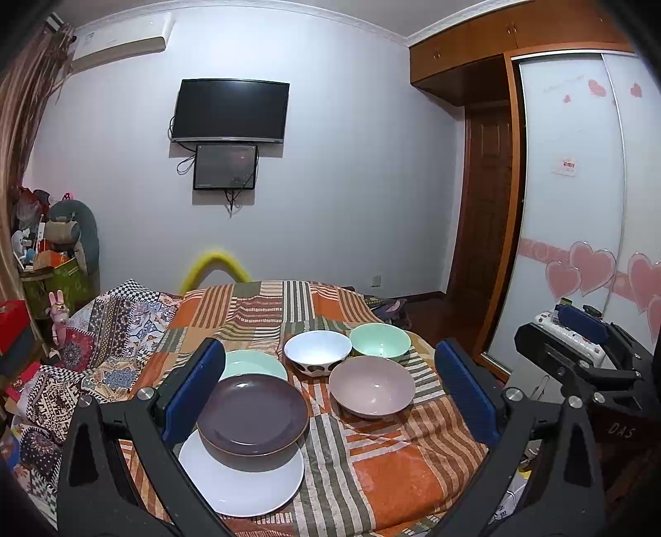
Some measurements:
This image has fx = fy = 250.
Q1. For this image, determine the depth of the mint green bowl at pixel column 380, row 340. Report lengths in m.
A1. 0.616

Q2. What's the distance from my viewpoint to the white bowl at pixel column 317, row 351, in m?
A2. 0.561

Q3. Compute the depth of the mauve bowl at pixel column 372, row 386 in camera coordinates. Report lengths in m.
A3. 0.460

